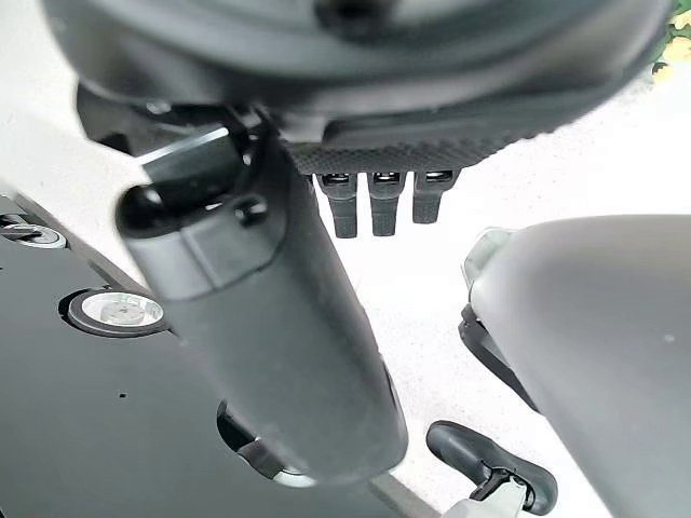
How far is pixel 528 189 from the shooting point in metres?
0.453

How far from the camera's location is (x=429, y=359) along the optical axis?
52.8 cm

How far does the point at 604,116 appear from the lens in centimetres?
41.5

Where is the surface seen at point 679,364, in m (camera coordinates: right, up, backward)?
(0.131, -0.038, -0.125)

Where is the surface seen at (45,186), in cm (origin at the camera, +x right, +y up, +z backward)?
(-82.1, 22.6, -89.4)

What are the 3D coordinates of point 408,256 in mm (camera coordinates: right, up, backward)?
(105, 20, -527)

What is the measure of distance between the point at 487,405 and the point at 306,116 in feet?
1.822

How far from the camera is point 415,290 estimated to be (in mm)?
527

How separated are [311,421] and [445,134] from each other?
0.065 metres

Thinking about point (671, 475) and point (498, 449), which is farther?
point (498, 449)

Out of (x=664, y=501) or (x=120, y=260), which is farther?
(x=120, y=260)

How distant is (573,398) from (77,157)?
3.613 ft

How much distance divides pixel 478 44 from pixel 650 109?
530 mm

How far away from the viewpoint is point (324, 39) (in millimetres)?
42

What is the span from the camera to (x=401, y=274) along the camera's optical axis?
0.534 meters

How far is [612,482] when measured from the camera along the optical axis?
5.03 inches

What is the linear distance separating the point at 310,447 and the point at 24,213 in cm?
128.2

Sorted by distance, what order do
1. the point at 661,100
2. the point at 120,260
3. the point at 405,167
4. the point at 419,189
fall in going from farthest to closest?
the point at 120,260 → the point at 661,100 → the point at 419,189 → the point at 405,167

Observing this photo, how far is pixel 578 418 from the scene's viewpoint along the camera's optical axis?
0.150 metres

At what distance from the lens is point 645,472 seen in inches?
4.68

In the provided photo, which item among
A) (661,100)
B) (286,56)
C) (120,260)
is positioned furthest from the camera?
(120,260)

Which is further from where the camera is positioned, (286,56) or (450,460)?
(450,460)

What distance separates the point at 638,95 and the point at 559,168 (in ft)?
0.383
